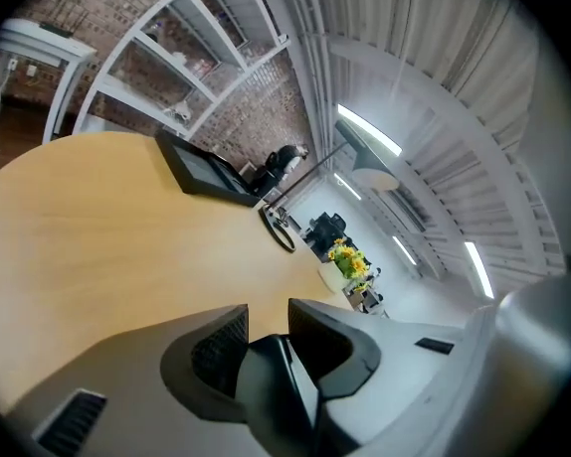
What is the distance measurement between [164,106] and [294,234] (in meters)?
2.027

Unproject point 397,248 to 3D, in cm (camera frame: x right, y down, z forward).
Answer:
(376.4, 69.0, 447.5)

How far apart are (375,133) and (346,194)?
340.5cm

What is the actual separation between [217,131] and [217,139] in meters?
0.134

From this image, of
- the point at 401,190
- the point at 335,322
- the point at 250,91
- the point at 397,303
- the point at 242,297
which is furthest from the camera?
the point at 397,303

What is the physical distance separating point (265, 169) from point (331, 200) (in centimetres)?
349.4

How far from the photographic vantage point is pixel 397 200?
3247mm

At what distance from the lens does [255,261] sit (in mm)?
286

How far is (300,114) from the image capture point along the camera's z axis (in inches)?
108.93

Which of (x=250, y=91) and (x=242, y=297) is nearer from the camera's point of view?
(x=242, y=297)

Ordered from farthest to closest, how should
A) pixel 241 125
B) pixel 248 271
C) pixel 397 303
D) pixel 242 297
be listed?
pixel 397 303 → pixel 241 125 → pixel 248 271 → pixel 242 297

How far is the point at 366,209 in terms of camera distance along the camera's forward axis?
4857 millimetres

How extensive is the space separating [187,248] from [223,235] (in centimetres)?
9.0

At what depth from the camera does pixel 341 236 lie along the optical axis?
6.649ft

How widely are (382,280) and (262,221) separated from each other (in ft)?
17.772

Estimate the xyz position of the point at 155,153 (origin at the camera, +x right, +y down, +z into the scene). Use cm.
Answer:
(-27.6, -16.3, 23.5)

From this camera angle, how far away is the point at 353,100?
7.111 ft

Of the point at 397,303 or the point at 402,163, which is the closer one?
the point at 402,163

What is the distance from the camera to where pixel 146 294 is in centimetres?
9.3

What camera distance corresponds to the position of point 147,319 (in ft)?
0.264

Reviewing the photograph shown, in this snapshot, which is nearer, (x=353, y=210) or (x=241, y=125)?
(x=241, y=125)

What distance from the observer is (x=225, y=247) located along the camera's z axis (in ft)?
0.786

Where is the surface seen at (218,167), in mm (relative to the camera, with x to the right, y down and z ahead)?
(-220, -204, 447)
